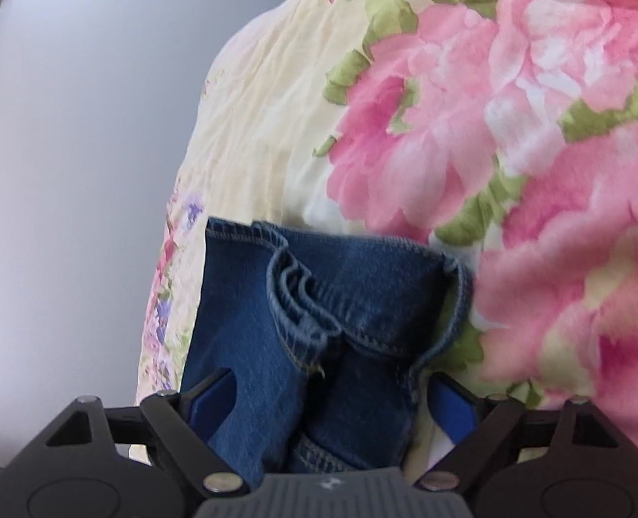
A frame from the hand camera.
The range from the camera to the bunched hems at (307, 302) is 14 cm.
The bunched hems at (307, 302) lies at a distance from the spot at (522, 6) of about 16 cm.
The spot at (577, 353) has a depth from the camera of 8 cm.
Going straight from the spot at (503, 56) to the spot at (59, 143) covers 190 cm.
Measured from the camera, the spot at (503, 56) is 13 cm away.
From where the picture was taken, the spot at (593, 147) is about 8 cm away.
